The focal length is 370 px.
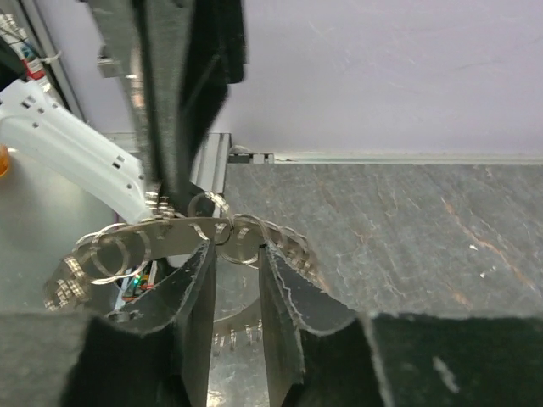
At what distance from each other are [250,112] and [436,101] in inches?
13.23

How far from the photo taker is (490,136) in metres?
0.74

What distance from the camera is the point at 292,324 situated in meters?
0.07

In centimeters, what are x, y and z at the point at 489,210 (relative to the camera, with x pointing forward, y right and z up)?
(61.6, 34.8, -1.2)

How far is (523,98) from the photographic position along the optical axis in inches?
26.89

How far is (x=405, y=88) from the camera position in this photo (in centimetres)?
66.6

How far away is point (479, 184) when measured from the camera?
65.5 centimetres

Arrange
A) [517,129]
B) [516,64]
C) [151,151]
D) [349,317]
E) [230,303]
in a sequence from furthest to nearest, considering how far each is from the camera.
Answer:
[517,129]
[516,64]
[230,303]
[151,151]
[349,317]

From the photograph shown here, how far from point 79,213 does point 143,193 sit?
269 mm

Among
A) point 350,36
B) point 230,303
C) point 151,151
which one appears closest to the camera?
point 151,151

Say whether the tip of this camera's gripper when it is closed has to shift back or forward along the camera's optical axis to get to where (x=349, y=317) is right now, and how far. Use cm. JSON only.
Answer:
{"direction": "back", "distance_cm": 7.3}

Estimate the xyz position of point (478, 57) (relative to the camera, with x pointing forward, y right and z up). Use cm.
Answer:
(62.5, 33.6, 23.9)

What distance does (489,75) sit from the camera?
0.65 m

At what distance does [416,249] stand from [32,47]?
0.69 metres

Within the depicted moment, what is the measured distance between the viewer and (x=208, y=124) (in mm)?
177

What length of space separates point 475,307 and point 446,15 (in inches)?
16.82

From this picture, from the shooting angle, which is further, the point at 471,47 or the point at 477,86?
the point at 477,86

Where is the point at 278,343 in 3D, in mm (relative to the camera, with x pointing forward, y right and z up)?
(82, 1, -31)

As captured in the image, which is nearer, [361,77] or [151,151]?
[151,151]

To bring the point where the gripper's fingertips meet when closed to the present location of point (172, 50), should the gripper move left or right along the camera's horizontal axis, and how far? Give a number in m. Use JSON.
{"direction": "left", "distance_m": 0.023}

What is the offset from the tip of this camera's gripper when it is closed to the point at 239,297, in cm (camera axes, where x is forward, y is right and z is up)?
(34.9, -3.0, -11.1)

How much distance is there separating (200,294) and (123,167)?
32.7 centimetres

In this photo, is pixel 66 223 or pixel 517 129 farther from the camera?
pixel 517 129

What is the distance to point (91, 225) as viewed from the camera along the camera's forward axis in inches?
22.36

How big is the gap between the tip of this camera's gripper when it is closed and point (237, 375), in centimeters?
34.0

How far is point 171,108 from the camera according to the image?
137 mm

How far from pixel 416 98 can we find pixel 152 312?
0.70 m
